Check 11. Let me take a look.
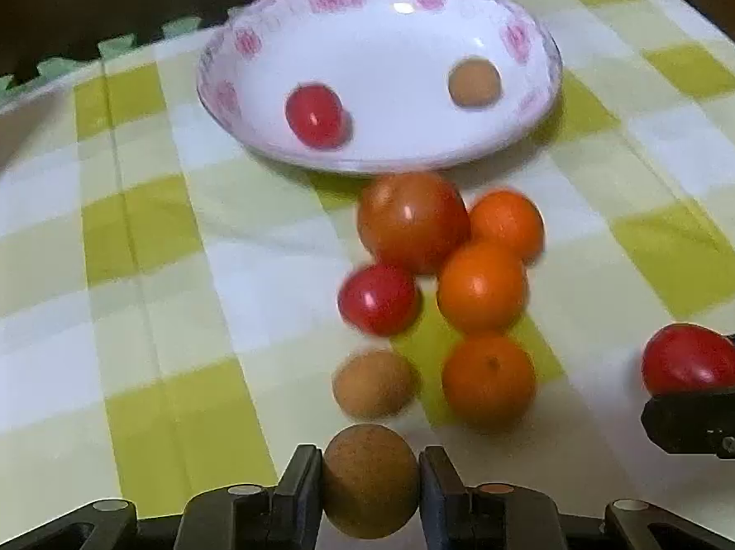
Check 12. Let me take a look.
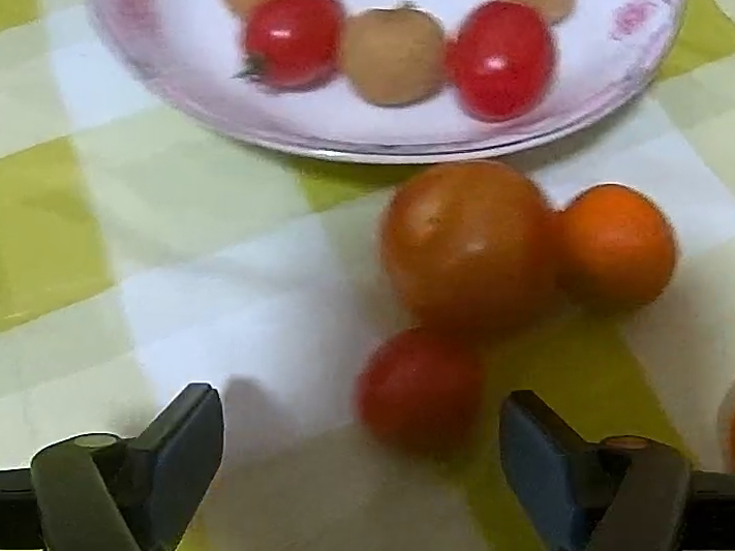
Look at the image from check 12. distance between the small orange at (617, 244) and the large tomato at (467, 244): 4 centimetres
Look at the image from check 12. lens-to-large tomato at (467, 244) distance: 16 centimetres
